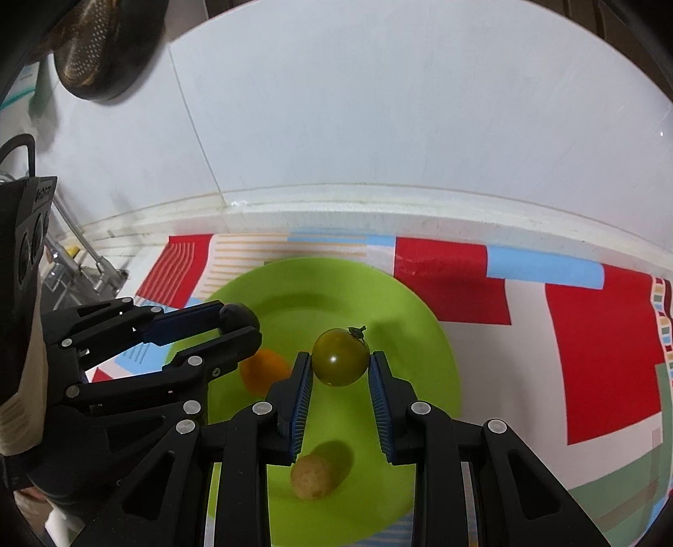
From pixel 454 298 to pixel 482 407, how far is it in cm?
9.1

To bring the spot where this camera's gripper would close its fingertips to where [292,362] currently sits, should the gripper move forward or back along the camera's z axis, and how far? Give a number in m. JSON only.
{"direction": "forward", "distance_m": 0.051}

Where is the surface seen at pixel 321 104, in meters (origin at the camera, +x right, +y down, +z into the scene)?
(-0.014, -0.142, 0.163)

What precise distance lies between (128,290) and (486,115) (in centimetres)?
44.3

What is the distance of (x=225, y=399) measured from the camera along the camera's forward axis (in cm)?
16.6

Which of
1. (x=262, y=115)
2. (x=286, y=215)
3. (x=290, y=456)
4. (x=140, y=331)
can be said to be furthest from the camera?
(x=286, y=215)

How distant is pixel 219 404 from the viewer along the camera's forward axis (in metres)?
0.163

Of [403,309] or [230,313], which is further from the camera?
[403,309]

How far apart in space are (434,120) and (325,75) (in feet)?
0.288

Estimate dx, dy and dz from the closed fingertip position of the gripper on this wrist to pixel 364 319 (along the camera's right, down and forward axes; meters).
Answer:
(0.016, -0.015, 0.060)

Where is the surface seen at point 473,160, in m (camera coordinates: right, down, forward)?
(0.108, -0.104, 0.172)

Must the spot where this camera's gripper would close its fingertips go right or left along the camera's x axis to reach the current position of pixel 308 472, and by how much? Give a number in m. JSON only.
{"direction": "left", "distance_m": 0.018}

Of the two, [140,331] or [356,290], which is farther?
[356,290]

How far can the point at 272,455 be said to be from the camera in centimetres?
6.0

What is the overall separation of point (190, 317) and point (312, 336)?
9.0 centimetres

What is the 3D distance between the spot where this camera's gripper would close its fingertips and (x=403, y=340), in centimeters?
5.9

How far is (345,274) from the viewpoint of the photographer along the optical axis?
20.7cm

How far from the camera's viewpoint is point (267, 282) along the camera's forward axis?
8.41 inches

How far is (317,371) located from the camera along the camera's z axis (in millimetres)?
109

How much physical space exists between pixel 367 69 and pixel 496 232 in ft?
0.570

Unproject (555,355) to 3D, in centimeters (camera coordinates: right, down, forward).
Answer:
(17.6, 5.4, 15.3)

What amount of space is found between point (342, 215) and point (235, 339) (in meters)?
0.151

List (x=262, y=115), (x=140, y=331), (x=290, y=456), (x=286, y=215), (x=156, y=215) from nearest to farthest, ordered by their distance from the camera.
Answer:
(x=290, y=456)
(x=140, y=331)
(x=262, y=115)
(x=286, y=215)
(x=156, y=215)

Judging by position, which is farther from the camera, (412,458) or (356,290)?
(356,290)

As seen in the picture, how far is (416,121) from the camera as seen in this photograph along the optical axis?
0.160m

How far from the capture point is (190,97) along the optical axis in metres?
0.159

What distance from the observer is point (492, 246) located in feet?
0.676
